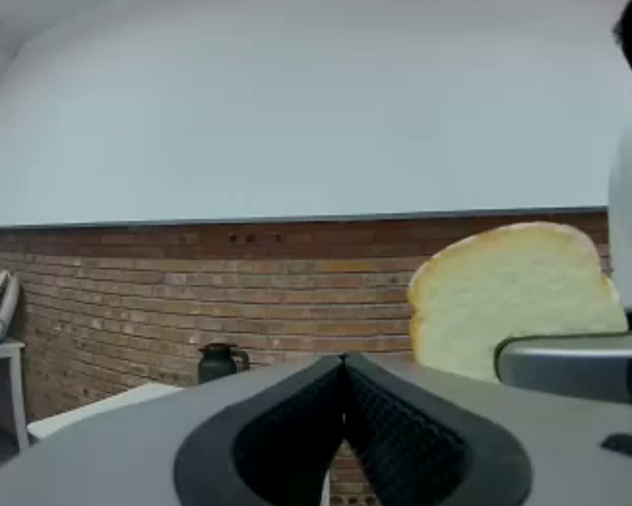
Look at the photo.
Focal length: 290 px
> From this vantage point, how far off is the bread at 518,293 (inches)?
4.5
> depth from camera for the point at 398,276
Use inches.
41.6
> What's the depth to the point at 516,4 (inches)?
37.4
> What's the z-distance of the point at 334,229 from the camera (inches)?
44.0
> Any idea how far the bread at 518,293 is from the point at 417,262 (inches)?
38.5
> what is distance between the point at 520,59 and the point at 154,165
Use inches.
65.0
